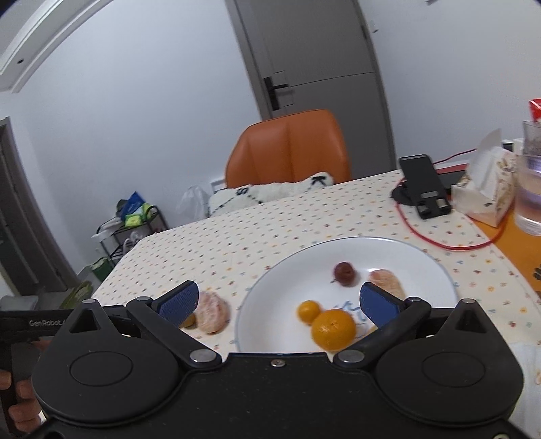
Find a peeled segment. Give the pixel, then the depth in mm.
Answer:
(389,282), 235 mm

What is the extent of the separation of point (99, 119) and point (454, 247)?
229.8 cm

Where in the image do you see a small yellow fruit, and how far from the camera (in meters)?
(308, 312), 0.228 meters

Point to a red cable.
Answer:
(457,248)

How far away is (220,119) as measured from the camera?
1625 mm

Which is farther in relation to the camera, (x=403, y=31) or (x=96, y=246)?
(x=96, y=246)

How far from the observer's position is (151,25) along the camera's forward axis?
1.247 metres

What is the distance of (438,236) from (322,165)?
522 mm

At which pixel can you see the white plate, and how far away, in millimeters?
(263, 304), 259 millimeters

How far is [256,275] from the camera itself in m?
0.349

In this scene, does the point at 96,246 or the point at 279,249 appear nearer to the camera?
the point at 279,249

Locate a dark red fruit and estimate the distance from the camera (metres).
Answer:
[345,273], 0.266 metres

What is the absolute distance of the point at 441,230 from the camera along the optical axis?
30.9cm

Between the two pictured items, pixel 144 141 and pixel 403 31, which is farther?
pixel 144 141

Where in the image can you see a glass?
(529, 196)

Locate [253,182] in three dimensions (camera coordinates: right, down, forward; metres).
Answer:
(-0.092, -0.151, 0.919)

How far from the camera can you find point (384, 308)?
0.327 ft

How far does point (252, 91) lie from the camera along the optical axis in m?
1.532

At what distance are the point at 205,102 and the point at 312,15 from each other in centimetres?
97.8

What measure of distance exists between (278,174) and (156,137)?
128.1cm

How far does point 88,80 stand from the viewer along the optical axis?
1379mm

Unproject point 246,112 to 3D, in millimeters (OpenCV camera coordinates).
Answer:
(-218, -756, 1608)

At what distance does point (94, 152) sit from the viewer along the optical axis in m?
1.673
